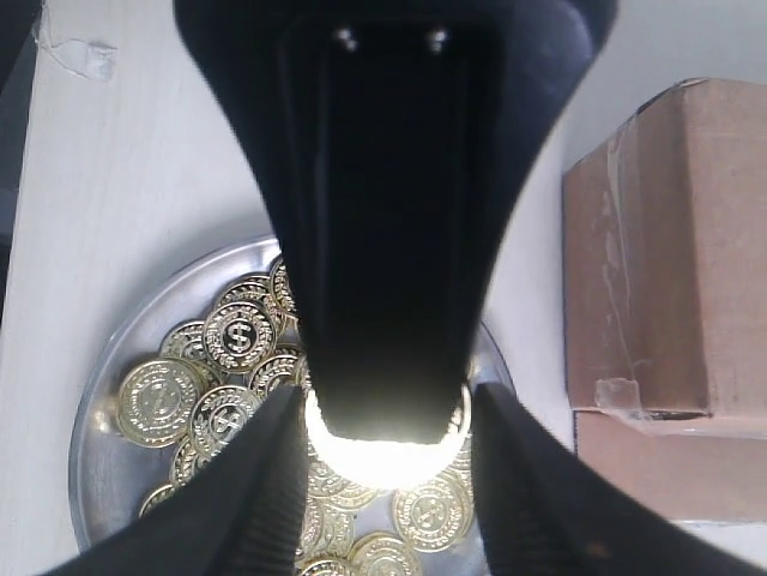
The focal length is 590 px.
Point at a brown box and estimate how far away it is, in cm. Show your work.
Position in the image: (671, 239)
Opposite edges: (664, 91), (664, 420)
Apparent size = 420 - 91 = 329 px
Actual size ≈ 13.7 cm
Distance from the camera = focal length · actual size / apparent size = 590 · 13.7 / 329 = 24.6 cm
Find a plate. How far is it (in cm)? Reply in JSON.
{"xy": [103, 409], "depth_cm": 26.1}
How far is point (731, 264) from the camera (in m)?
0.229
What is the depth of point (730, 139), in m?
0.243
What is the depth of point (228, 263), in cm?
28.4
